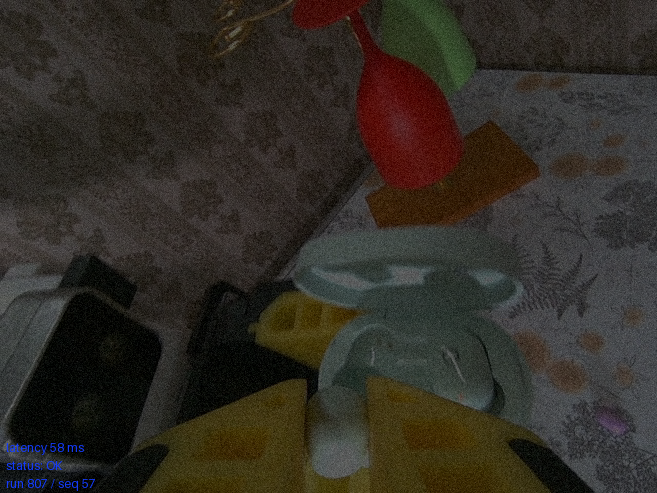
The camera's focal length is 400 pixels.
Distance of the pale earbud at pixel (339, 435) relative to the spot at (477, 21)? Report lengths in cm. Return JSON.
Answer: {"result_cm": 71.0}
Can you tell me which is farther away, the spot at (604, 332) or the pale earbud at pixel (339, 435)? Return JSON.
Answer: {"result": "spot at (604, 332)"}
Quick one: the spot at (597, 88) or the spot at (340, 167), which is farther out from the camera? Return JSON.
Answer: {"result": "spot at (340, 167)"}
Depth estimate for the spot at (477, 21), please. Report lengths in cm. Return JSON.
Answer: {"result_cm": 62.3}
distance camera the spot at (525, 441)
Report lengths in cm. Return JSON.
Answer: {"result_cm": 6.3}
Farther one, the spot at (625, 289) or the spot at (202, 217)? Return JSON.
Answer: {"result": "spot at (202, 217)"}
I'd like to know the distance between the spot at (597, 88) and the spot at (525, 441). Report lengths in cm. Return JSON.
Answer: {"result_cm": 60.7}
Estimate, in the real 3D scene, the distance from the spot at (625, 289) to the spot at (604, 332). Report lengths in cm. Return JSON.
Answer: {"result_cm": 4.9}
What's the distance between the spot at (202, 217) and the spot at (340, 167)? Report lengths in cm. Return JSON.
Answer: {"result_cm": 26.5}
